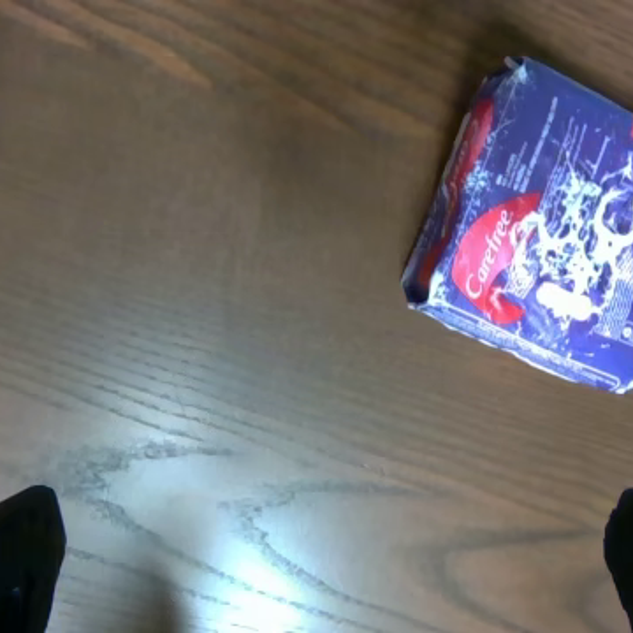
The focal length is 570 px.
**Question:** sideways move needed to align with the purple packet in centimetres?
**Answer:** Right: 9.7 centimetres.

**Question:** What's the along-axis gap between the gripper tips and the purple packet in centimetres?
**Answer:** Approximately 17.5 centimetres.

